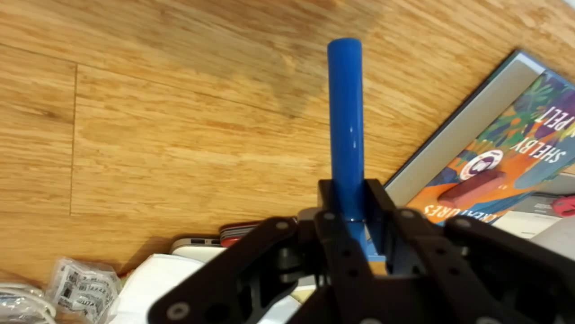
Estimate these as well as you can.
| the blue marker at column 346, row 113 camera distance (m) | 0.156 |
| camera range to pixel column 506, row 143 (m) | 0.257 |
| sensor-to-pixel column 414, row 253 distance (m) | 0.097 |
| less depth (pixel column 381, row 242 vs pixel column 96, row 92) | pixel column 381, row 242 |
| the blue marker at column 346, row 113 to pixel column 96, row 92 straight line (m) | 0.140 |
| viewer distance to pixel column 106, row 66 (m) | 0.177 |
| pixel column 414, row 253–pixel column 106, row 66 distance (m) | 0.176 |
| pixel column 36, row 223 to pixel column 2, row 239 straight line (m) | 0.031 |
